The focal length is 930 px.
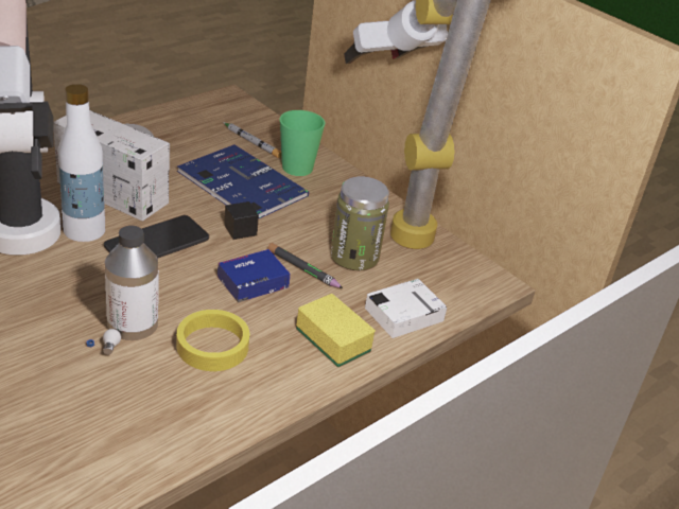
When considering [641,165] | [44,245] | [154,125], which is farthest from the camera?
[154,125]

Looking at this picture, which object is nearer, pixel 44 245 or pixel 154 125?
pixel 44 245

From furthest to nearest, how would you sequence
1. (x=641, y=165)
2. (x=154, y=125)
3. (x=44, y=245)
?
1. (x=154, y=125)
2. (x=641, y=165)
3. (x=44, y=245)

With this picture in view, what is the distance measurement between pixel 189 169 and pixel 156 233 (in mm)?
189

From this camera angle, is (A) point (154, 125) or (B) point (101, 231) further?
(A) point (154, 125)

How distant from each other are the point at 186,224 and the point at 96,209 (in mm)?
139

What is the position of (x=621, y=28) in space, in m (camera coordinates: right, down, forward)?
(0.413, -0.332, 1.365)

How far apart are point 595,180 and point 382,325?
46.0 centimetres

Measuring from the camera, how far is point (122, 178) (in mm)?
1393

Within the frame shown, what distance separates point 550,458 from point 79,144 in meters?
0.76

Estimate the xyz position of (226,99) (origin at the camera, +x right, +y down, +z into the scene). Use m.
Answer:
(-0.215, -0.295, 1.767)

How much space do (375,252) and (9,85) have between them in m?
0.62

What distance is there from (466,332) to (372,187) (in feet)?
0.81

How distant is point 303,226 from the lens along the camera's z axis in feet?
4.78

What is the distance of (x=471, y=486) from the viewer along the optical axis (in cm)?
106.8

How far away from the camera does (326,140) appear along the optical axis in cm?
198.1

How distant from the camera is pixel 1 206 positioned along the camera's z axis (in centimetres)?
129.4

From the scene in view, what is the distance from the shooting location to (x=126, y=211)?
142.4 centimetres

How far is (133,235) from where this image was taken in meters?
1.14

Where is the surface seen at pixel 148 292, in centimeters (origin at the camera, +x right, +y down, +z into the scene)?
(-24.0, 4.7, 116.8)

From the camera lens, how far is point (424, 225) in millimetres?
1434

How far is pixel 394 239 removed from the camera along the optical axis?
4.746 feet
